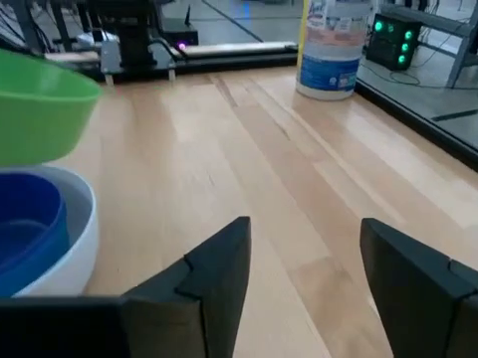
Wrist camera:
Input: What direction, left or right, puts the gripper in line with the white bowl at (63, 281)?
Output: Left.
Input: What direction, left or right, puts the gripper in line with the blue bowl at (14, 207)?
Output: Left.
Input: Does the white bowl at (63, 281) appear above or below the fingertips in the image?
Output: Below.
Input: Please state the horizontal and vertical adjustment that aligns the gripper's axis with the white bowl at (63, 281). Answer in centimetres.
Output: Left 14.2 cm and down 7.1 cm.
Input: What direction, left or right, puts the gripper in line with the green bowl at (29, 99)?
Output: Left.
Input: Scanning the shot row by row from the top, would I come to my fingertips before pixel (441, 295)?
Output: Yes.
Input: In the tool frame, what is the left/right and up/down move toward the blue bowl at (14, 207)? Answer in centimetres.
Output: Left 22.9 cm and down 5.9 cm.
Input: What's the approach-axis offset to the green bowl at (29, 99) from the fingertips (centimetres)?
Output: About 6.7 cm.
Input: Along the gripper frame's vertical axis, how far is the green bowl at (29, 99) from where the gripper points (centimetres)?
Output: Up 3.6 cm.
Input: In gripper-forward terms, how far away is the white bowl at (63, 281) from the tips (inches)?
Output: About 2.5 in.
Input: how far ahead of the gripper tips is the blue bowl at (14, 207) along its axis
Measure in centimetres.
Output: About 14.2 cm.
